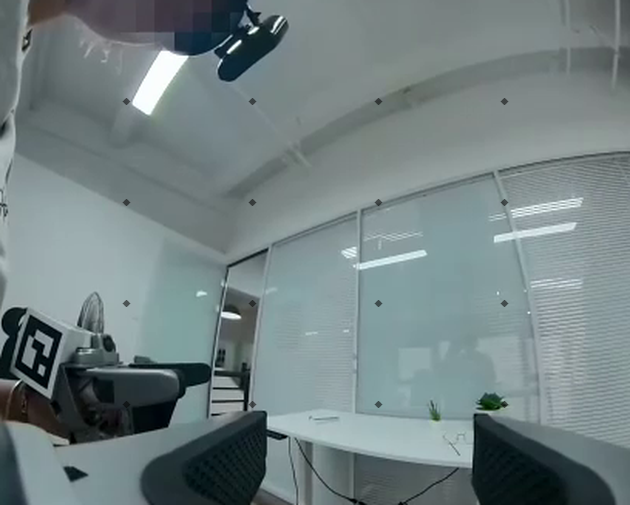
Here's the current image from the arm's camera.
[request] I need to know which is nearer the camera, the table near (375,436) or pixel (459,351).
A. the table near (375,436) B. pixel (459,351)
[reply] A.
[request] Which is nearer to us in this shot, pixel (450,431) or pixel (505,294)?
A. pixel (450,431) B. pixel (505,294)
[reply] A.
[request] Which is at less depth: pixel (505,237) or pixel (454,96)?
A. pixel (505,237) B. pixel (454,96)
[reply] A.
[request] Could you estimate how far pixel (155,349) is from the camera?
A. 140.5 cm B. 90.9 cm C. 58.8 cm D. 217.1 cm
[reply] D.
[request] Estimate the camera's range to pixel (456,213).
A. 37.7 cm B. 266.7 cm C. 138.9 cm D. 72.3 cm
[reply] C.
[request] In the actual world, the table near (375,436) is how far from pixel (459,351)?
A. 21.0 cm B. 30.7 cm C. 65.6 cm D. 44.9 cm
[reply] C.
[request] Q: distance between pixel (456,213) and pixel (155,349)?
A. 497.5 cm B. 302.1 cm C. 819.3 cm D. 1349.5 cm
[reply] B.
